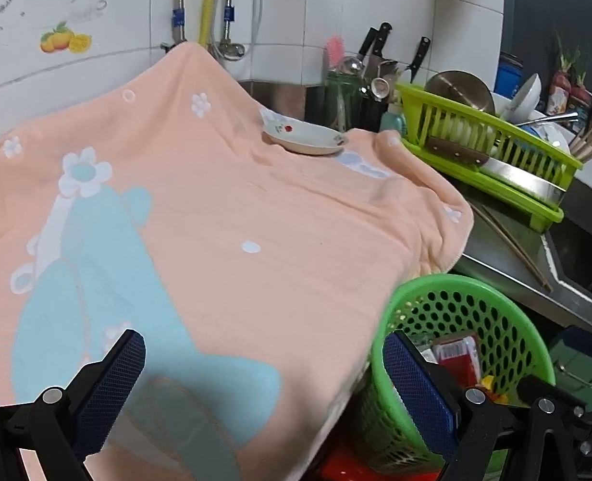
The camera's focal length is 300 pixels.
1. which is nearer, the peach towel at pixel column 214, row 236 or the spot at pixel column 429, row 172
peach towel at pixel column 214, row 236
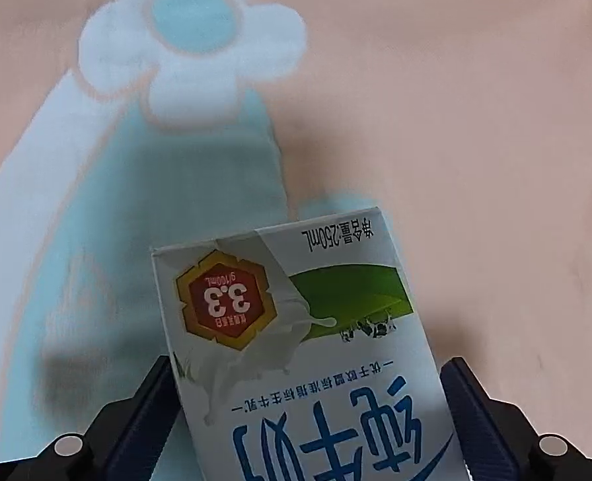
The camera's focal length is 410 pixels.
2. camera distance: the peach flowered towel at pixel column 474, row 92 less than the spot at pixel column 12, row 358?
no
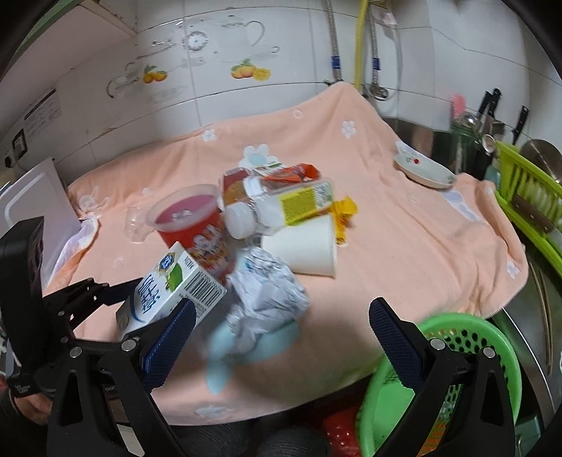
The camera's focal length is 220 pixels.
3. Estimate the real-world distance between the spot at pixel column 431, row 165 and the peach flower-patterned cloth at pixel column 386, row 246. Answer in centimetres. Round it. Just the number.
40
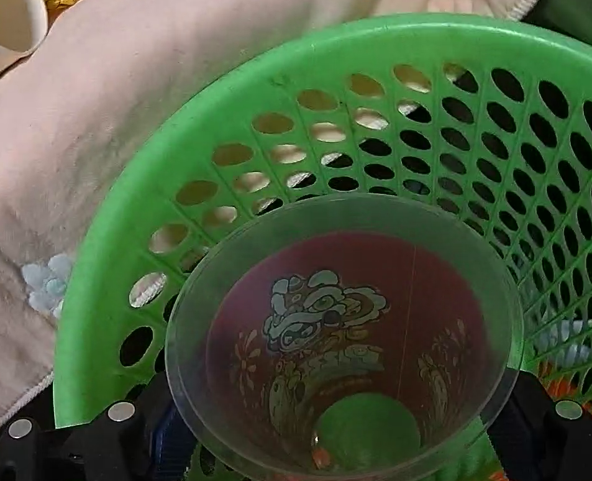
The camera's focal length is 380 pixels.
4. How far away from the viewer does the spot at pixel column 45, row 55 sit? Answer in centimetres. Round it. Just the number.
16
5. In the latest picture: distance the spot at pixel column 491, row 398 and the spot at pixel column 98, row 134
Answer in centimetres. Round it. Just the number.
15
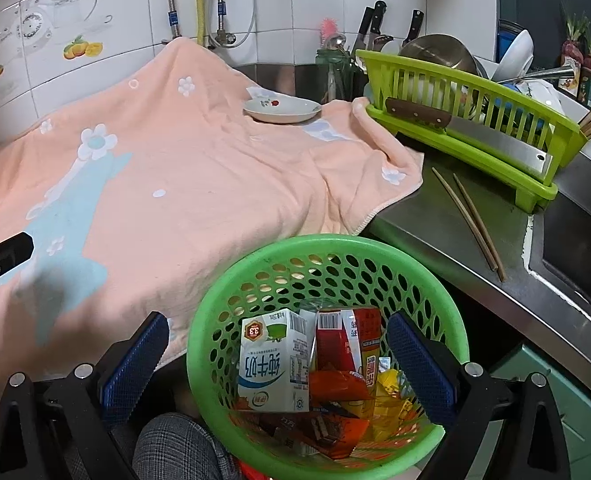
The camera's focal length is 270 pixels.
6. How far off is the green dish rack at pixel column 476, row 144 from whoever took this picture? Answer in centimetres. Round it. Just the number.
34
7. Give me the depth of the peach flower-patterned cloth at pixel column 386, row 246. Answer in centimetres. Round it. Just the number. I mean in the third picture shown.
29
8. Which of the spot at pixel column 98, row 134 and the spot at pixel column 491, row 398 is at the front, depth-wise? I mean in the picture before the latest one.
spot at pixel column 491, row 398
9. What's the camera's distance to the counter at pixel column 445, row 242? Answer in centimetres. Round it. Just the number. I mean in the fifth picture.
28
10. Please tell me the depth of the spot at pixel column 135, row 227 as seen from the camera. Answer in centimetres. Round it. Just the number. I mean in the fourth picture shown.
14
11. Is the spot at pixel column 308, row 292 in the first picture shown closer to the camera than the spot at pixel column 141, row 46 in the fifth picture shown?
yes
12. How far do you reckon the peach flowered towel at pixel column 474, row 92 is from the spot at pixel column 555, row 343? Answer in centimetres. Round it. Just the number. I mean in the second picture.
13
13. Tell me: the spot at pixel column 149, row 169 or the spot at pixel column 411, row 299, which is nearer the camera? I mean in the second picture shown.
spot at pixel column 411, row 299
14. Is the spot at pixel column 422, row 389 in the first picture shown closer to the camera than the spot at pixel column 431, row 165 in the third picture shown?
yes
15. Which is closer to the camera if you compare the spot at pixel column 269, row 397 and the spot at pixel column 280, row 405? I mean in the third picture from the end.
spot at pixel column 269, row 397
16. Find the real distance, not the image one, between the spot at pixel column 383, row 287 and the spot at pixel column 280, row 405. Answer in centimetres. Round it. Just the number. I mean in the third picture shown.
19
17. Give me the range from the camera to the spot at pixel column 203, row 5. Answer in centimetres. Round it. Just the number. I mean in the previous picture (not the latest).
13
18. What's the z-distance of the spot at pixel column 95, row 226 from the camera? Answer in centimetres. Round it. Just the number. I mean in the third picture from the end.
40
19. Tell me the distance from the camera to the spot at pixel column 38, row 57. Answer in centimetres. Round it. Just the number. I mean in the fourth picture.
16
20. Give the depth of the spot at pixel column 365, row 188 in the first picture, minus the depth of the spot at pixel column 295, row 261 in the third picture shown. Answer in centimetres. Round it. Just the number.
22
